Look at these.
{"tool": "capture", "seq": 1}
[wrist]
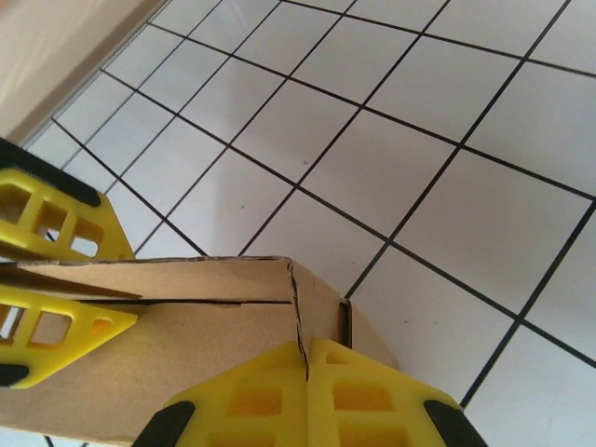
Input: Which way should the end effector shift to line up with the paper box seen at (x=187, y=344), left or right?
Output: left
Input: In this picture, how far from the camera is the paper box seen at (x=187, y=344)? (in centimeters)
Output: 12.6 cm
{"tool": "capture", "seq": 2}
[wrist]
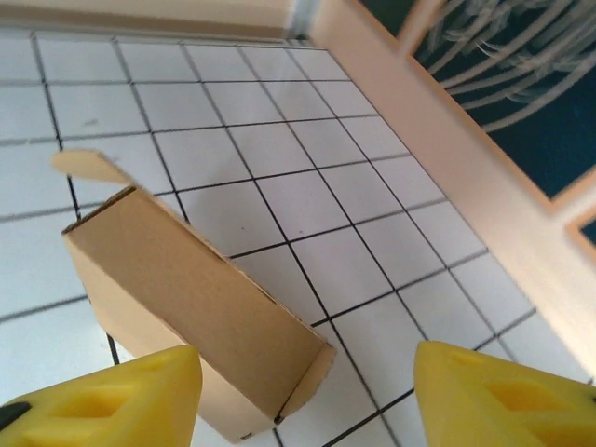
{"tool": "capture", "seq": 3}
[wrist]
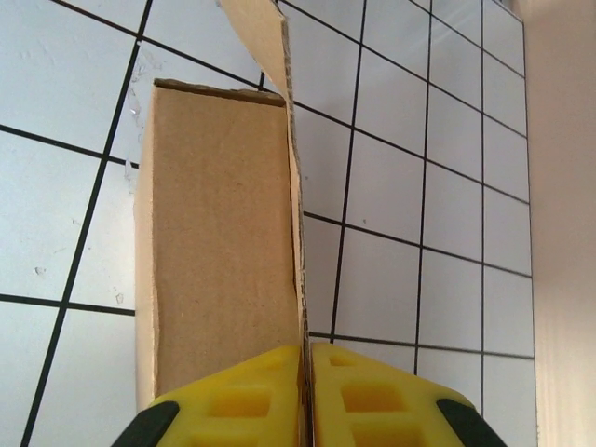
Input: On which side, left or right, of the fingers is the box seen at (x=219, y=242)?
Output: left
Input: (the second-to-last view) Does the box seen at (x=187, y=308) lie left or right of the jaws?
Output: left
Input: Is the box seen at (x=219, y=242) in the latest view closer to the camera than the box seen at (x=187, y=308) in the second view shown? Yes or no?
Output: yes
